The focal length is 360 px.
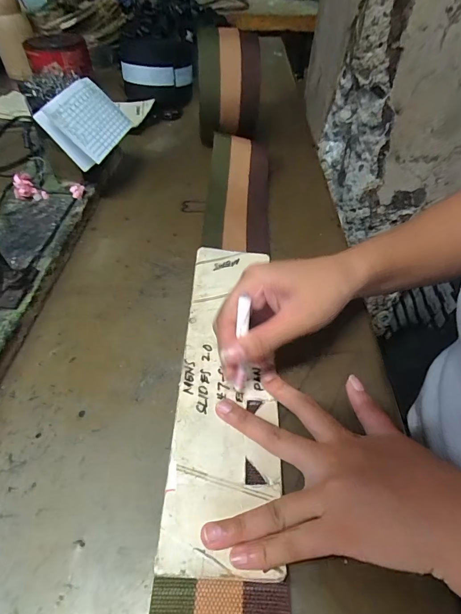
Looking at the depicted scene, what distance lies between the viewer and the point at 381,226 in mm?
560

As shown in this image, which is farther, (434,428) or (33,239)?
(33,239)

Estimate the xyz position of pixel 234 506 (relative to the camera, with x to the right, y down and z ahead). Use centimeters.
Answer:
(0.2, 12.6, 22.4)

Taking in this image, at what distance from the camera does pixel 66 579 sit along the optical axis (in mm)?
202

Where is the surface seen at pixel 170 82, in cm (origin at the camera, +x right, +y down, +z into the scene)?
(-10.4, -38.7, 61.2)

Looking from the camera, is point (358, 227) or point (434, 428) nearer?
point (434, 428)

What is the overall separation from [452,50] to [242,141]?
0.25 m

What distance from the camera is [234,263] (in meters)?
0.36

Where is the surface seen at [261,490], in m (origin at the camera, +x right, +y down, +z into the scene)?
(0.020, 0.119, 0.230)

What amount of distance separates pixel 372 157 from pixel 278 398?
381mm

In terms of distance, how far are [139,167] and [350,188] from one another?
0.32 meters

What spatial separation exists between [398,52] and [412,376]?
0.36 metres

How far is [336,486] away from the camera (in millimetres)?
197

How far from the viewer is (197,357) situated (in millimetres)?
294

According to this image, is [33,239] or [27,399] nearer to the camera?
[27,399]

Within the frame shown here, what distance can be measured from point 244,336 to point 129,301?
143 mm

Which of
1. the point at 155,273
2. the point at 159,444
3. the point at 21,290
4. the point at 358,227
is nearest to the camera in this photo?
the point at 159,444

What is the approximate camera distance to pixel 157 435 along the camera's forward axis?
0.842 ft

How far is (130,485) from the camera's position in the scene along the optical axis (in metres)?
0.23

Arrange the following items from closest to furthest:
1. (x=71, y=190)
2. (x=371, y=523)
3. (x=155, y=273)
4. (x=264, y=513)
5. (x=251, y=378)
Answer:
(x=371, y=523)
(x=264, y=513)
(x=251, y=378)
(x=155, y=273)
(x=71, y=190)

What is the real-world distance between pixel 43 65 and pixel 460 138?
2.177 ft

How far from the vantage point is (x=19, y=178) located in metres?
0.42

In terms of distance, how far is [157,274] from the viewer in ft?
1.19
